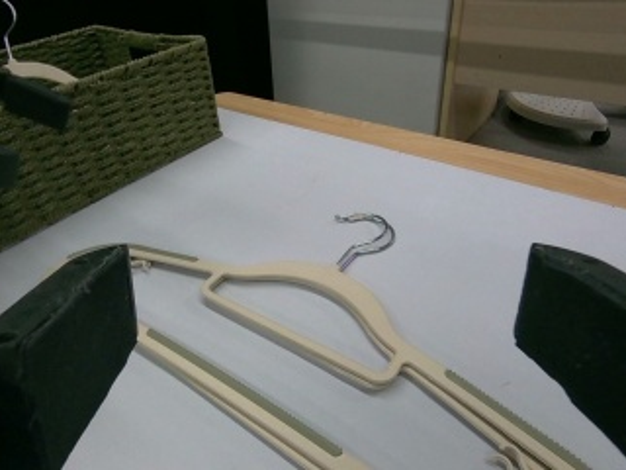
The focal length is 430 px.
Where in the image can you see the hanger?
(421, 373)

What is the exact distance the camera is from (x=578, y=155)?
5.382 ft

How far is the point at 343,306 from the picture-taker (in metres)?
0.303

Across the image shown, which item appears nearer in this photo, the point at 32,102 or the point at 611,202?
the point at 32,102

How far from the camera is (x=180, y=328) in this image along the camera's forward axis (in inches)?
11.63

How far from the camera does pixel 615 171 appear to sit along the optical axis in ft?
5.044

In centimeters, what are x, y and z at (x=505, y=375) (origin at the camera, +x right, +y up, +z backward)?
(11.1, -8.1, -25.3)

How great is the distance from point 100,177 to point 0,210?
0.097m

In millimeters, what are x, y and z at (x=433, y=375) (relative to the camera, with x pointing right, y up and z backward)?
(70, -82, -253)

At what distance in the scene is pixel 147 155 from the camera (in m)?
0.470

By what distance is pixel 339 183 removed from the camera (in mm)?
437

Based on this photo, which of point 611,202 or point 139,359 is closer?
point 139,359

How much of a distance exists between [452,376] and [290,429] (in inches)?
3.87

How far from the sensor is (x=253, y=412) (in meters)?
0.241

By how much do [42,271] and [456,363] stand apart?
0.339m

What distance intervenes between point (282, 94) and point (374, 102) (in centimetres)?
42.3

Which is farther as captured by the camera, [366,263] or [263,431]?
[366,263]

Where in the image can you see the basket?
(69, 128)

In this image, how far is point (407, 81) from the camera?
152.0 centimetres
